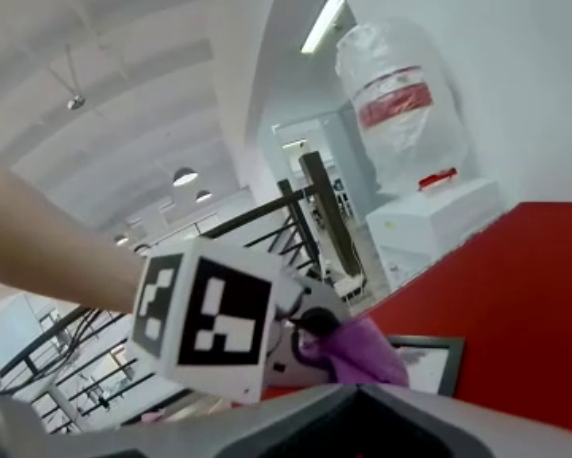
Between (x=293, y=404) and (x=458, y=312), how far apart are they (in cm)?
28.5

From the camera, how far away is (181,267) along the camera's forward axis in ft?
0.378

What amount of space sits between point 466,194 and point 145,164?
5.932 metres

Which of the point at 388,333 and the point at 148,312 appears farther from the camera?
the point at 388,333

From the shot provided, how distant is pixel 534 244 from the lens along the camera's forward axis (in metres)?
0.274

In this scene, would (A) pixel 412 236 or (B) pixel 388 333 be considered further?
(A) pixel 412 236

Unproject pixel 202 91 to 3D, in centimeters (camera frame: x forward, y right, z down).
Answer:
(436.1, -162.9, -254.3)

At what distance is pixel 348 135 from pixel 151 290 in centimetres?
541.6

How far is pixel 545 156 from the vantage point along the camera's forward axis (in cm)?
35.3

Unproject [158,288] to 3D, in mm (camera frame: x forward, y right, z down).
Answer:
(126, -70, 30)

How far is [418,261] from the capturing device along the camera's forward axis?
0.527 meters

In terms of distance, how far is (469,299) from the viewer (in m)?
0.254

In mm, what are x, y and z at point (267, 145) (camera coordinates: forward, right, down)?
(4138, -338, -1411)

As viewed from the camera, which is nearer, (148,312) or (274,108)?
(148,312)

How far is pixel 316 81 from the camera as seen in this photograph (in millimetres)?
4058

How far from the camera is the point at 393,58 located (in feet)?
1.538

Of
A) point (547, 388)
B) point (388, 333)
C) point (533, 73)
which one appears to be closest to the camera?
point (547, 388)

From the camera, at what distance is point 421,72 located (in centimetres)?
45.6

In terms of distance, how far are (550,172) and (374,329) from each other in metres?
0.609

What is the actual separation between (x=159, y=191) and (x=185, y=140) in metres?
1.240

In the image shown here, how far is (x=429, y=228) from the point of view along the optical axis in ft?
1.469

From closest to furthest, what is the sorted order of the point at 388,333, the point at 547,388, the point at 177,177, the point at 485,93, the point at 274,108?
the point at 547,388
the point at 388,333
the point at 485,93
the point at 274,108
the point at 177,177

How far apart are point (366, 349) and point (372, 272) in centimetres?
235.9
